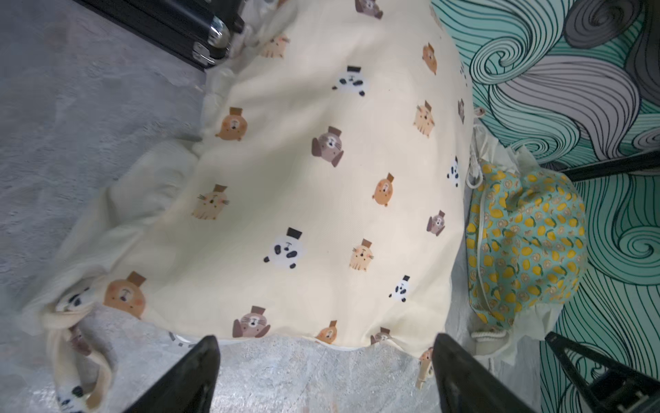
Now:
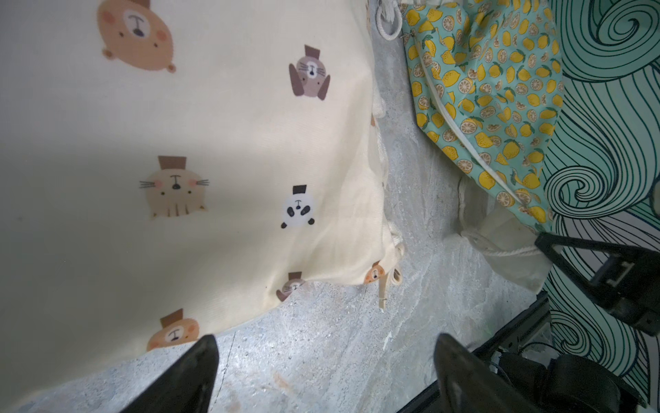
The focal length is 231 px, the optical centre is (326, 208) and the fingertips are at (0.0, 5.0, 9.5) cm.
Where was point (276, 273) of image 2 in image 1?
[374, 324]
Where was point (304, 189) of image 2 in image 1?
[408, 279]
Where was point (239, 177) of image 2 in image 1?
[385, 260]
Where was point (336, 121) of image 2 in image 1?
[438, 248]
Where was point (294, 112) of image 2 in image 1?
[422, 238]
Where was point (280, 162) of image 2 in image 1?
[405, 260]
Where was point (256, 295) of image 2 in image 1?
[361, 332]
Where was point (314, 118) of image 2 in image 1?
[429, 244]
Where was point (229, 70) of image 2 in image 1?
[406, 212]
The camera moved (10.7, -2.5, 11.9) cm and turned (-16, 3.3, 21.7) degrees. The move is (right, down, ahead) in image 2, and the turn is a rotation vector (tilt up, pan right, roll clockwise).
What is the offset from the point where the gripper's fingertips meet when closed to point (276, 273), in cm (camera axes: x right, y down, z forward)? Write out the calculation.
Match in image 1: (374, 324)
Lens distortion: small
Without the rotation = (374, 324) rotated by (16, -3.3, -21.7) degrees = (382, 231)
Shift in x = 382 - 276 = 106 px
Pixels from centre = 382 - 326 = 56 px
Depth = (focal length · move right - pixels from centre · move ahead) / shift = (231 · 10.7 - 56 · 11.9) / 106 = (2471.7 - 666.4) / 106 = 1805.3 / 106 = 17.0 cm
Right of the camera ≈ -3.6 cm
Down from the camera ≈ 4.5 cm
Offset = (right, down, depth) - fingertips = (-3.6, 4.5, 17.0) - (0.0, 5.0, 9.5) = (-3.6, -0.5, 7.5) cm
Between the fingers? no
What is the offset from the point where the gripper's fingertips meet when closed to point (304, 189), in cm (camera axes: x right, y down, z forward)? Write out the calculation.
Match in image 1: (408, 279)
Lens distortion: small
Without the rotation = (408, 279) rotated by (16, -3.3, -21.7) degrees = (399, 182)
Shift in x = 399 - 304 = 95 px
Pixels from centre = 399 - 326 = 73 px
Depth = (focal length · move right - pixels from centre · move ahead) / shift = (231 · 10.7 - 73 · 11.9) / 95 = (2471.7 - 868.7) / 95 = 1603 / 95 = 16.9 cm
Right of the camera = (x - centre x) · depth / focal length = (304 - 326) · 16.9 / 231 = -1.6 cm
Down from the camera = (y - centre y) · depth / focal length = (189 - 208) · 16.9 / 231 = -1.4 cm
Offset = (right, down, depth) - fingertips = (-1.6, -1.4, 16.9) - (0.0, 5.0, 9.5) = (-1.6, -6.4, 7.4) cm
Between the fingers? no
